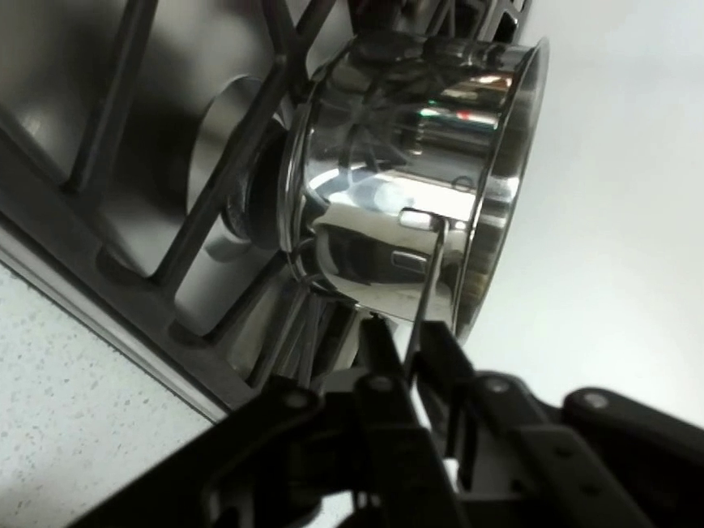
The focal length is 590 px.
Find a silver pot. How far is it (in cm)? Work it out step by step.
Position in the image: (415, 120)
Opposite edges: (364, 307), (438, 38)
Apparent size = sqrt((438 - 364)^2 + (307 - 38)^2) = 279 px
Actual size ≈ 15.1 cm
Depth = focal length * actual size / apparent size = 590 * 15.1 / 279 = 31.9 cm
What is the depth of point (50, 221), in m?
0.19
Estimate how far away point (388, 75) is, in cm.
30.8
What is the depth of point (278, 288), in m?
0.37
